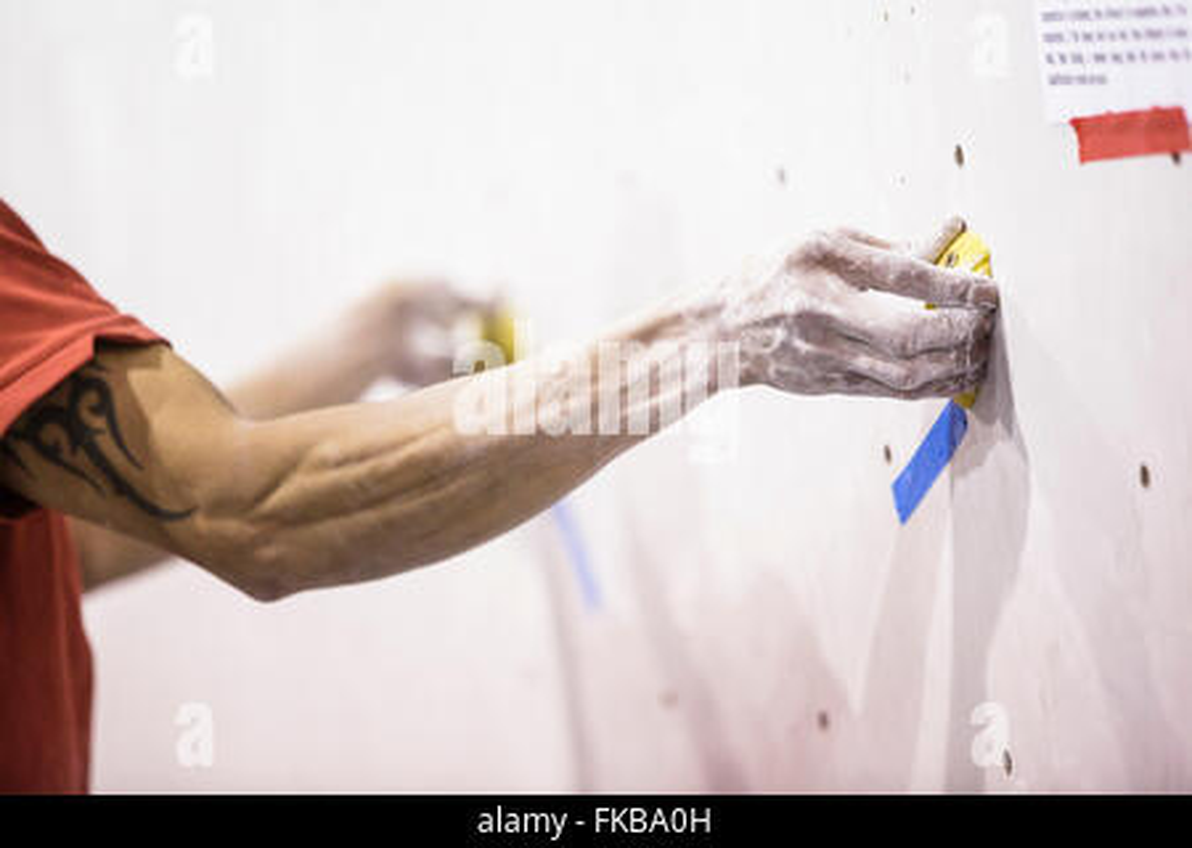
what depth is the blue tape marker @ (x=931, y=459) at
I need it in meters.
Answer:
0.907 m
